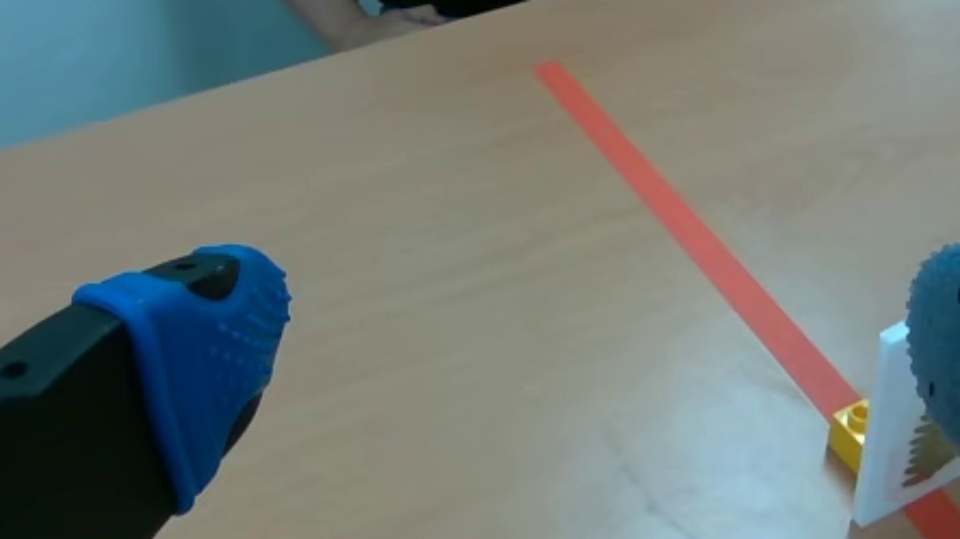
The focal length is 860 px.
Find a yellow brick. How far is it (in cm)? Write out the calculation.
Location: (844, 438)
Edges: (843, 462), (851, 402)
Apparent size = sqrt((851 - 843)^2 + (462 - 402)^2) = 61 px
Physical size ≈ 2.4 cm
Depth = focal length * physical size / apparent size = 860 * 2.4 / 61 = 33.8 cm
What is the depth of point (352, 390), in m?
0.387
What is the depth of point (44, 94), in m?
0.882
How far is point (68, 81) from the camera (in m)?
0.894
